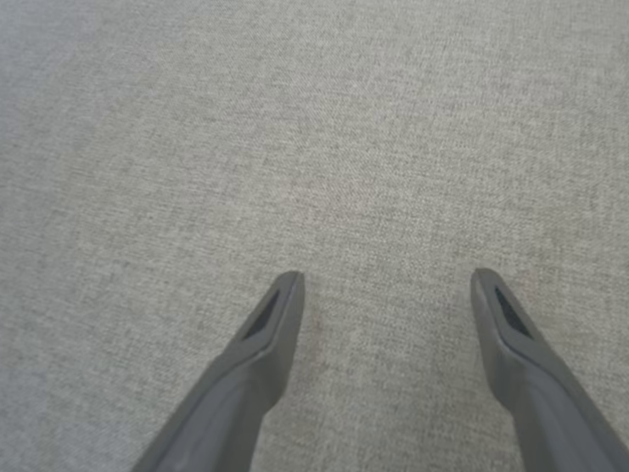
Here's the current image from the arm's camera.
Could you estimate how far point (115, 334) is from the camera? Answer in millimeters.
131
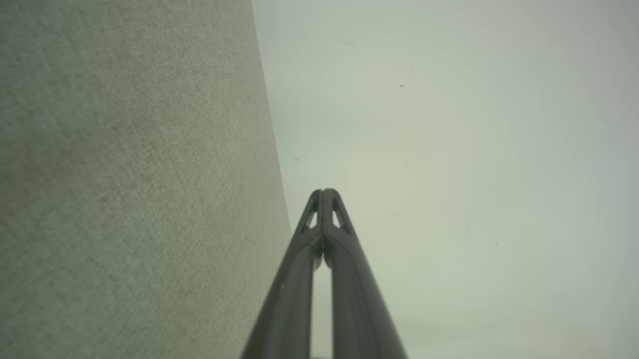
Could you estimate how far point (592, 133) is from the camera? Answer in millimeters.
460
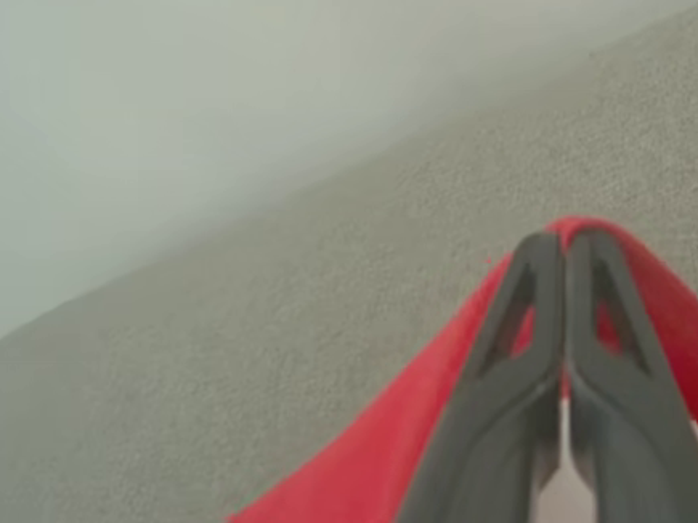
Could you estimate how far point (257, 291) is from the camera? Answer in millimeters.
428
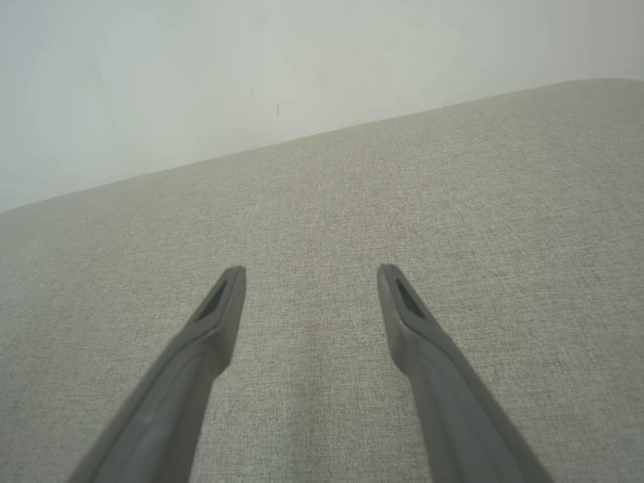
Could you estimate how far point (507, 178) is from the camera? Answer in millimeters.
253
